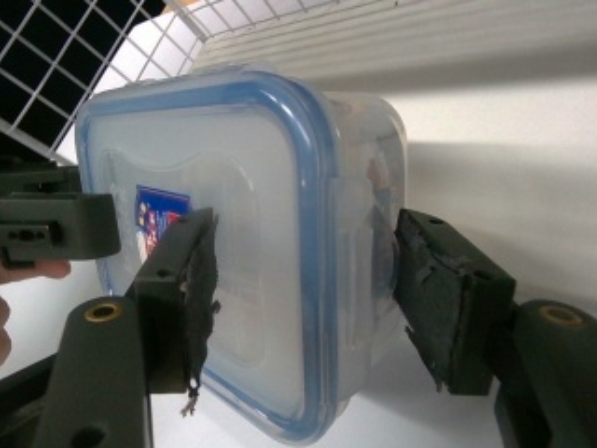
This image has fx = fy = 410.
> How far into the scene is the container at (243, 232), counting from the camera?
The container at (243, 232) sits about 8.8 cm away.
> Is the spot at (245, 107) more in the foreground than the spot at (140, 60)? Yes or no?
Yes
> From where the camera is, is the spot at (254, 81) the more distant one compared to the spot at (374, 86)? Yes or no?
No
